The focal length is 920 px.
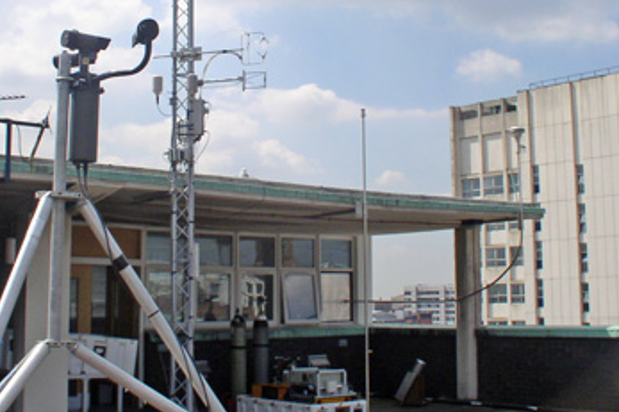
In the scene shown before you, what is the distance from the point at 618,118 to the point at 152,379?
50761mm

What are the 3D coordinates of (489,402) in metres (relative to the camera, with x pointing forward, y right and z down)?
(16.01, 3.03, 3.31)

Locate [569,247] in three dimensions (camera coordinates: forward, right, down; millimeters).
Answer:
(61488, 16918, 2640)

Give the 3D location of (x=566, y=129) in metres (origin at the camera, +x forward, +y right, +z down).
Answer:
(62.82, 17.15, -5.16)

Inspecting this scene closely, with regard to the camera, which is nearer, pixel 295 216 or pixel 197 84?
pixel 197 84

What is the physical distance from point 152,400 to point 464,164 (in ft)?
221

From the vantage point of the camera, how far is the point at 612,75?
60.3 metres

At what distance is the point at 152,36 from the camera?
570 cm

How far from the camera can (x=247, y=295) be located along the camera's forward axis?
54.3 feet

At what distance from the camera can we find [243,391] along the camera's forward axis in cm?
1401

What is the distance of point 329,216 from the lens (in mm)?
14570

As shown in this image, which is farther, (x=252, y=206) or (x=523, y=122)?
(x=523, y=122)

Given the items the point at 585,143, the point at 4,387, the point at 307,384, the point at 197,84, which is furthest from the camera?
the point at 585,143

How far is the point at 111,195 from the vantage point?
449 inches

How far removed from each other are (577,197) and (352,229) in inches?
1863

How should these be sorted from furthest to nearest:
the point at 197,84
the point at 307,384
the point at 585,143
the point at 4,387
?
the point at 585,143 > the point at 307,384 > the point at 197,84 > the point at 4,387

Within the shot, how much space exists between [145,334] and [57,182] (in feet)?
32.2

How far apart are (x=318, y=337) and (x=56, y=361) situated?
277 inches

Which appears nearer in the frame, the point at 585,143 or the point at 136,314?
the point at 136,314

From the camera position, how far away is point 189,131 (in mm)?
10443

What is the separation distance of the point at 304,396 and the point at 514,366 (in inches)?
183

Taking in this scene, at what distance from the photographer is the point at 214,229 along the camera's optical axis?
52.5ft

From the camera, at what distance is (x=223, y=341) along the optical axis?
15682 millimetres
